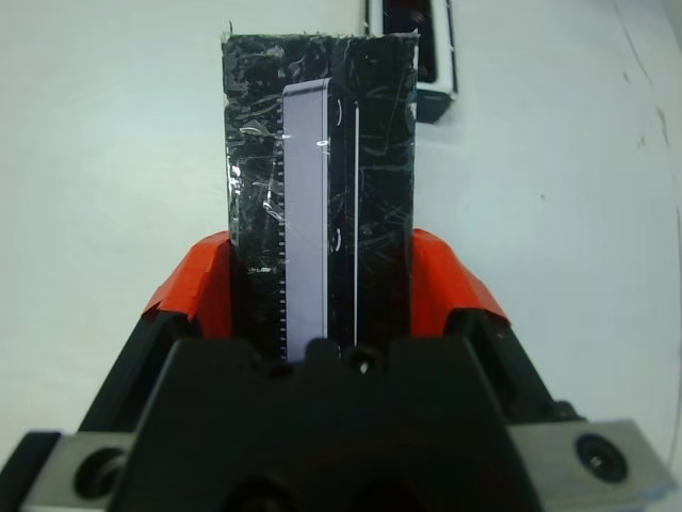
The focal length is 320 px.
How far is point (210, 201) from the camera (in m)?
0.160
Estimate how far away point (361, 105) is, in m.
0.107
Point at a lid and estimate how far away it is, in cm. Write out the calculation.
Position in the image: (319, 192)
Edges: (229, 198), (412, 196)
Span in the image = sqrt((412 - 229)**2 + (198 - 196)**2) = 183 px
Real span ~ 6.3 cm
Distance = focal length * real span / span in the image = 320 * 6.3 / 183 = 11.0 cm
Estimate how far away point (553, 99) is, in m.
0.197
